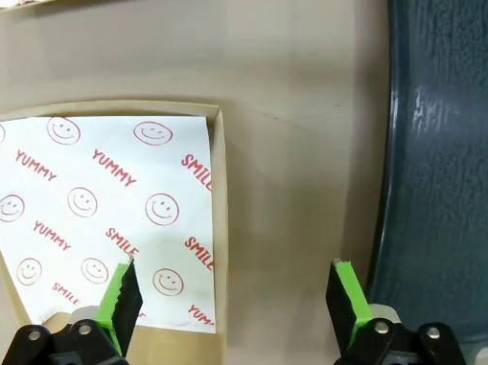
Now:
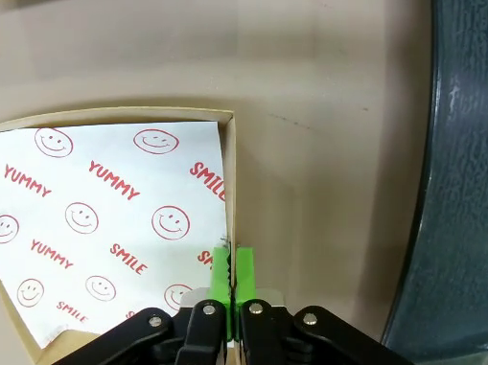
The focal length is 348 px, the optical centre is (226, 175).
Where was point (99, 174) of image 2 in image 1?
[101, 162]
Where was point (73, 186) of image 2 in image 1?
[79, 174]
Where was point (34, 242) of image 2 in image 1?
[37, 224]
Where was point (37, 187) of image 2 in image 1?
[45, 171]
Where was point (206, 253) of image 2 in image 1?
[192, 239]
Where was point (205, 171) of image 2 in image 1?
[195, 162]
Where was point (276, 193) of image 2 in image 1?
[259, 182]
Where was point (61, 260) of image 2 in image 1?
[61, 241]
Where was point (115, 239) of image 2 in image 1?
[111, 223]
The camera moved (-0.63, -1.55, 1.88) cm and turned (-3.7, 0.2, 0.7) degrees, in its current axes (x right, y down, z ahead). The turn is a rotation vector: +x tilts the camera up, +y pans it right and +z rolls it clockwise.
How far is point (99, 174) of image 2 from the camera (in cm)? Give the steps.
Same point in image 1: (101, 162)
Lens distortion: too large to triangulate
Depth by eye ≈ 14.6 cm
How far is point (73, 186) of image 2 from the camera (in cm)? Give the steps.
Same point in image 1: (79, 174)
Lens distortion: too large to triangulate
Depth by eye ≈ 14.7 cm
